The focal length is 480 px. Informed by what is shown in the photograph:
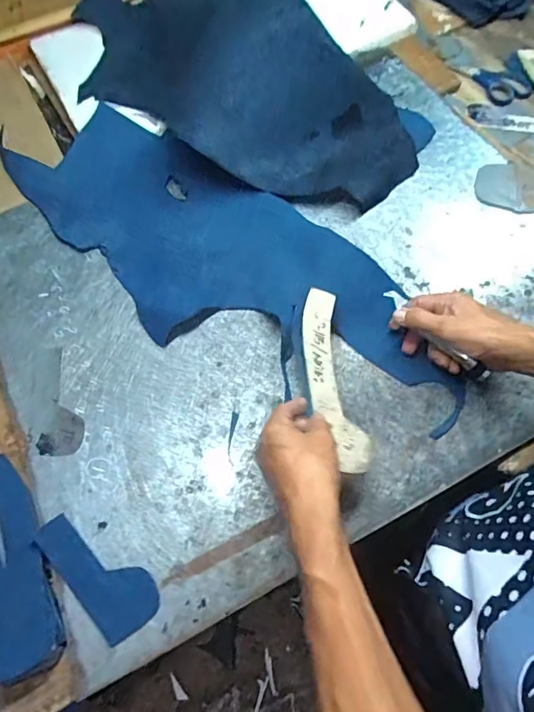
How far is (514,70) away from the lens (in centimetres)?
80.3

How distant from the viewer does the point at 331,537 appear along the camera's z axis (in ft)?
1.119

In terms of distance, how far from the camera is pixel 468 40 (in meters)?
0.871

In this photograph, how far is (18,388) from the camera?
1.876 feet

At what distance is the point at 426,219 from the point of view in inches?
26.21

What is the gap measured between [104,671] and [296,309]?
0.417 m

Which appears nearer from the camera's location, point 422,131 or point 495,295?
point 495,295

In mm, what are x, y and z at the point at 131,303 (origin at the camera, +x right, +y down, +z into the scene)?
(-178, -69, 628)

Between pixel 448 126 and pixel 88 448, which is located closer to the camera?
pixel 88 448

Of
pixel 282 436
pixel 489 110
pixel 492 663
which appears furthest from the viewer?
pixel 489 110

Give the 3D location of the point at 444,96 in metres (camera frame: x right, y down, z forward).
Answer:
(0.285, -0.417, 0.772)

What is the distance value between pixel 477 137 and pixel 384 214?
0.714 ft

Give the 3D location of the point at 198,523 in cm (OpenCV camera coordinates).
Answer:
(-7.1, 17.5, 49.5)

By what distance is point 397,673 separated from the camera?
0.302m

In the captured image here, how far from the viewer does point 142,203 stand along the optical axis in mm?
694

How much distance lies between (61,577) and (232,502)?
0.597 feet

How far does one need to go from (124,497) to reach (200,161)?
1.433ft

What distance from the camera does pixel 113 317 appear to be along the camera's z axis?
61.7cm

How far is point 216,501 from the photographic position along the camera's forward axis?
1.654 feet

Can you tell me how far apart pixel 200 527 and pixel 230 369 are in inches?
7.20

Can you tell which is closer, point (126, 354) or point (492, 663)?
point (492, 663)

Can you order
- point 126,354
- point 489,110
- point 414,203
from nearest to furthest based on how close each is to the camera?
point 126,354 < point 414,203 < point 489,110

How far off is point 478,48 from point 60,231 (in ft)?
2.565
